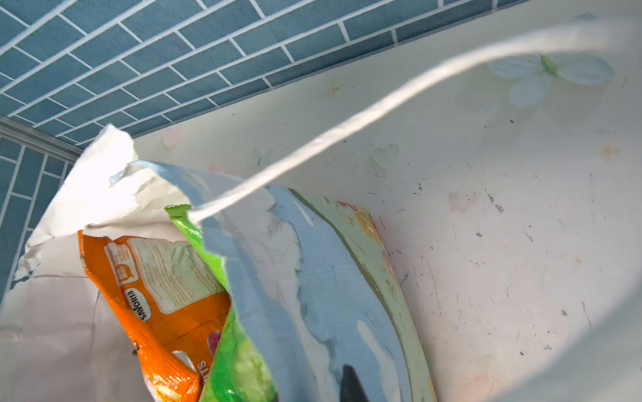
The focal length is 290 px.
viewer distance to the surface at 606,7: 326 millimeters
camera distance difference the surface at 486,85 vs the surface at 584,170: 63 millimeters
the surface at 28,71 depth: 477 millimeters
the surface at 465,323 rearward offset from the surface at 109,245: 103 millimeters
